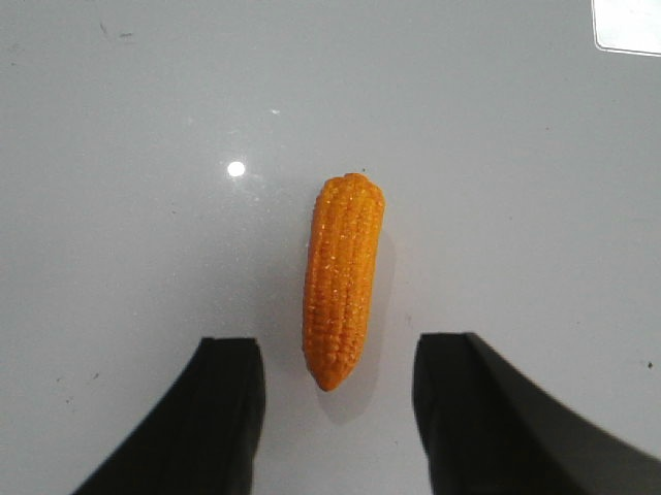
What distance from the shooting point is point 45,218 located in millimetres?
361

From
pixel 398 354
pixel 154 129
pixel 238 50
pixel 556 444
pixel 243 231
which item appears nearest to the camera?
pixel 556 444

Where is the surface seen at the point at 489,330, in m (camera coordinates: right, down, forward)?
(0.104, 0.061, 0.328)

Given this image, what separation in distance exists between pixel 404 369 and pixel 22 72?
37.8 centimetres

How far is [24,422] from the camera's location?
308mm

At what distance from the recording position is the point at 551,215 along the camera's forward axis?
1.184 feet

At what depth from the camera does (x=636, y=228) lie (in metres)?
0.36

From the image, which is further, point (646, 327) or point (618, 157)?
point (618, 157)

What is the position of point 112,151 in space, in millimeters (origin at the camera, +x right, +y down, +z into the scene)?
(-161, -63, 384)

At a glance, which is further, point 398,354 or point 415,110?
point 415,110

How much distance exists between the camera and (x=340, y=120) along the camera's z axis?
0.40 meters

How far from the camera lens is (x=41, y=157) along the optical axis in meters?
0.38

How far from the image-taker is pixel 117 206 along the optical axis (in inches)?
14.37

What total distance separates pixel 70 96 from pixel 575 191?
391mm

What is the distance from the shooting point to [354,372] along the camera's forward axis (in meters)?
0.32

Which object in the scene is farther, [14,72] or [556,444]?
[14,72]

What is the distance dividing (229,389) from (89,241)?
30.0 centimetres

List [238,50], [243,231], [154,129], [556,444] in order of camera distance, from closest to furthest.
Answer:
[556,444], [243,231], [154,129], [238,50]

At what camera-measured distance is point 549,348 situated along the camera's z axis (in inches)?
12.73

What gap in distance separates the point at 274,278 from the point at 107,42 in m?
0.25

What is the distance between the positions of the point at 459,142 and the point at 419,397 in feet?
1.00

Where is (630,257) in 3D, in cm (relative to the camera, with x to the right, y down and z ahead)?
(20.5, 1.5, 34.7)

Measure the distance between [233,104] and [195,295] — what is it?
157 millimetres
